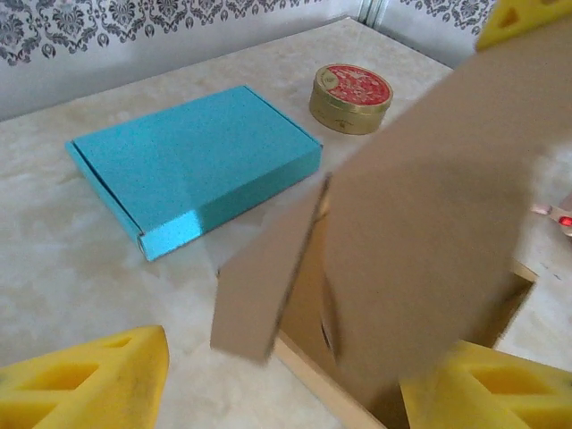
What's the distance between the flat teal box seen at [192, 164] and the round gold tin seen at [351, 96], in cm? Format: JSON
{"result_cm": 21.2}
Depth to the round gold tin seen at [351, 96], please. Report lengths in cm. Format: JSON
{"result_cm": 40.9}
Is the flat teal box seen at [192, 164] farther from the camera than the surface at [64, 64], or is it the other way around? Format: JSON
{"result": "surface at [64, 64]"}
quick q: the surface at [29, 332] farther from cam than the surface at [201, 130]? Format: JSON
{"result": false}
